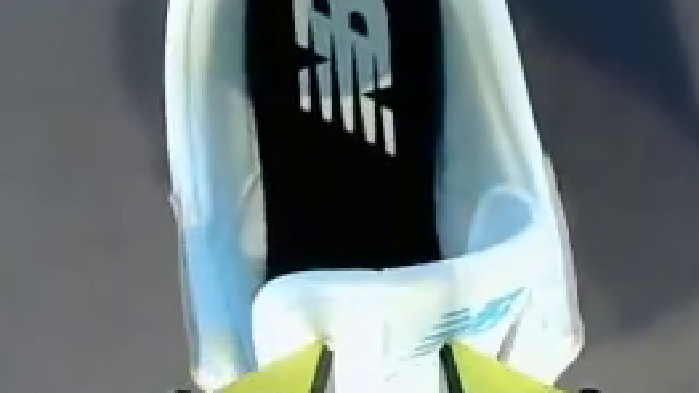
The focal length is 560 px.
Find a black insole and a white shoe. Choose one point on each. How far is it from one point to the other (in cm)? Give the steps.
Black insole: at (344, 3), depth ≈ 16.5 cm
White shoe: at (360, 176), depth ≈ 17.6 cm
Difference in the image plane ≈ 5.3 cm
Depth difference = 17.6 − 16.5 = 1.1 cm
Straight-line distance = √(difference in the image plane² + depth difference²) = √(5.3² + 1.1²) = 5.4 cm
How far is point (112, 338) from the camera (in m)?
0.229
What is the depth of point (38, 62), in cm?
20.8
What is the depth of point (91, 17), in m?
0.205
